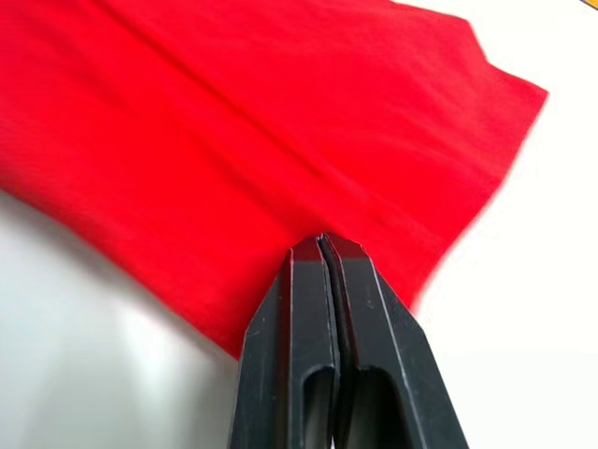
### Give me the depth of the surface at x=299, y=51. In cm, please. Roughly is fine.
~14 cm

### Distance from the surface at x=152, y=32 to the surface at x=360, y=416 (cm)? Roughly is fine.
~13 cm

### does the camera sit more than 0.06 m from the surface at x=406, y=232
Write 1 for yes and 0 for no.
1

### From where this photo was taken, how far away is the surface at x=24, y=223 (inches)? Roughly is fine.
~4 in

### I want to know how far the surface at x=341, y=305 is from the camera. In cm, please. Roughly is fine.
~6 cm

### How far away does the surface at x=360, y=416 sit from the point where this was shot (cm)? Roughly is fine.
~6 cm

